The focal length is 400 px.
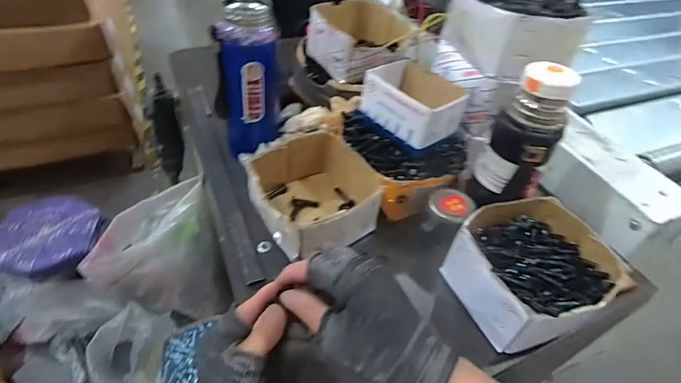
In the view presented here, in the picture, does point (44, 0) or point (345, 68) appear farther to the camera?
point (44, 0)

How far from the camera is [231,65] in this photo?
0.519 metres

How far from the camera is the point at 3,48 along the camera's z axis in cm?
92.7

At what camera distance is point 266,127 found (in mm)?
602

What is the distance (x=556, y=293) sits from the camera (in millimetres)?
432

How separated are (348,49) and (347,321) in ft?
1.613

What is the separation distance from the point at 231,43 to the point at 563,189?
0.533 m

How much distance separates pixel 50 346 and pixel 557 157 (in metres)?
1.154

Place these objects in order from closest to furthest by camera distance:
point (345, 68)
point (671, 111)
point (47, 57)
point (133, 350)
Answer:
1. point (345, 68)
2. point (671, 111)
3. point (133, 350)
4. point (47, 57)

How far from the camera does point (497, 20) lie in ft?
1.566

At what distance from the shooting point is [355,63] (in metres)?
0.671

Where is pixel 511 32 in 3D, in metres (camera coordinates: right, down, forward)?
(0.201, -0.187, 0.473)

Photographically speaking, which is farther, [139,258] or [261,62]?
[139,258]

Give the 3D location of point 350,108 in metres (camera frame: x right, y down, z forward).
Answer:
(0.015, -0.130, 0.630)

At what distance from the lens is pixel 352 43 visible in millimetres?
647

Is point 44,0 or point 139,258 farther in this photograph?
point 44,0

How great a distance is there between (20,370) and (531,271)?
3.634ft

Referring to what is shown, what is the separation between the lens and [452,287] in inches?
18.77

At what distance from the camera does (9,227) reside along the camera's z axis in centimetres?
89.7

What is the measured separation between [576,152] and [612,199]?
0.285ft

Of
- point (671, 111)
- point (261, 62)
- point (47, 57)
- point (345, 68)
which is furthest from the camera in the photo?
point (47, 57)

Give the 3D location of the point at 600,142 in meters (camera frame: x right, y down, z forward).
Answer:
(0.405, -0.076, 0.627)

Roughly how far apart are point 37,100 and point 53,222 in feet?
1.343
